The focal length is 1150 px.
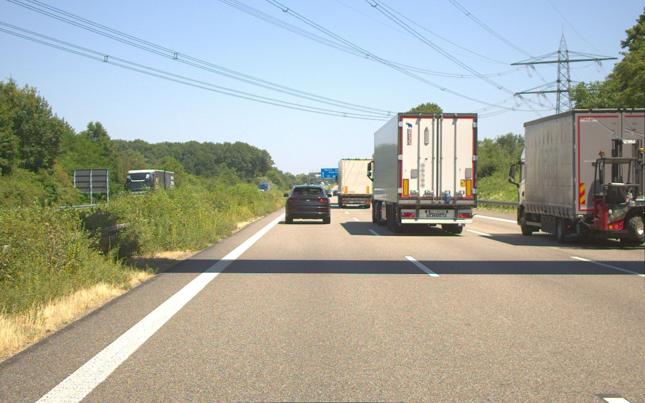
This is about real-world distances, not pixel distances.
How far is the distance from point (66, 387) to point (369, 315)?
5.77 m

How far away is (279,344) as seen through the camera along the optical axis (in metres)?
11.4

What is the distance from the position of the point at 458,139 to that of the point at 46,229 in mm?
21500

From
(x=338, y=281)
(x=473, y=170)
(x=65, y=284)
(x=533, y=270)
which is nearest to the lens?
(x=65, y=284)

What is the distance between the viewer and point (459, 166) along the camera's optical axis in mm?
36505

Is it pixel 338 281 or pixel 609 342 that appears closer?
pixel 609 342

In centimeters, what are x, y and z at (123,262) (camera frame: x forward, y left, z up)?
(2009, 344, -113)

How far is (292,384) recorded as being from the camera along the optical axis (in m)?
9.05

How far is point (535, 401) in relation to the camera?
8324 mm

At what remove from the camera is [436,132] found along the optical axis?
1435 inches

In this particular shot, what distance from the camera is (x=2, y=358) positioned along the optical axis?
10.3m

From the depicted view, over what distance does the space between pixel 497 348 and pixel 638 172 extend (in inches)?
755

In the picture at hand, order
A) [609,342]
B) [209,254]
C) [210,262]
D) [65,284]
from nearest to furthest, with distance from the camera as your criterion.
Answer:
1. [609,342]
2. [65,284]
3. [210,262]
4. [209,254]

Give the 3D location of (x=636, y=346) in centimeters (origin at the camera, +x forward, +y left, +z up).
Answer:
(1139, -313, -146)

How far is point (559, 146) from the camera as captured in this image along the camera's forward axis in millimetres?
33727

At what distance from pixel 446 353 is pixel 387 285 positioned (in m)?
7.58

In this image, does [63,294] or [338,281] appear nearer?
[63,294]

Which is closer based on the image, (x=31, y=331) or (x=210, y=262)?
(x=31, y=331)

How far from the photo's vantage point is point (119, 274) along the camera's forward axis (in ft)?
59.5

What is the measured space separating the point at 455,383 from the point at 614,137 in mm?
21672

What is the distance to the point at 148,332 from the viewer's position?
12.3 metres

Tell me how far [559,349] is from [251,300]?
5.71m

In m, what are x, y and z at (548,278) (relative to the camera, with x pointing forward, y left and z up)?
(20.14, -4.00, -1.41)
